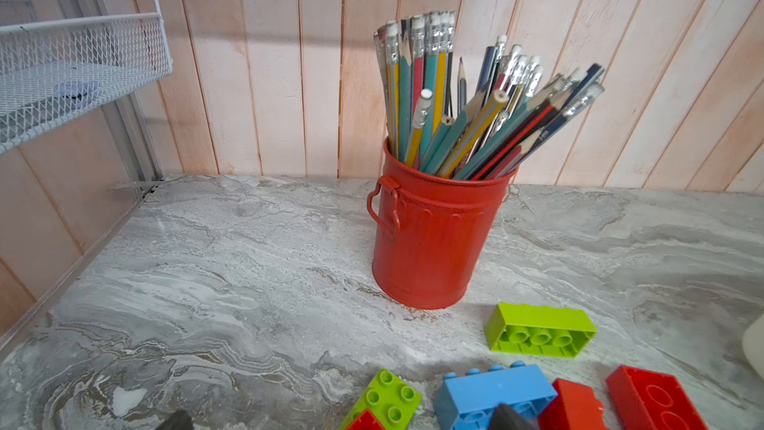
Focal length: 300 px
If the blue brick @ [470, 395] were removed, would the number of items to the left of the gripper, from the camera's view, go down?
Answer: No
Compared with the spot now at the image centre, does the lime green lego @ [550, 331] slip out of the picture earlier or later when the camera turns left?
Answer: Earlier
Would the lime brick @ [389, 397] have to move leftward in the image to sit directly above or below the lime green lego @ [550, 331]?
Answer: No
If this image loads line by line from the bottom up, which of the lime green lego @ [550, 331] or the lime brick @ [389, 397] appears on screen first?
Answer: The lime brick
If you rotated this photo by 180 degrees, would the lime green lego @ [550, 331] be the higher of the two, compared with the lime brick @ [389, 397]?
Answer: No
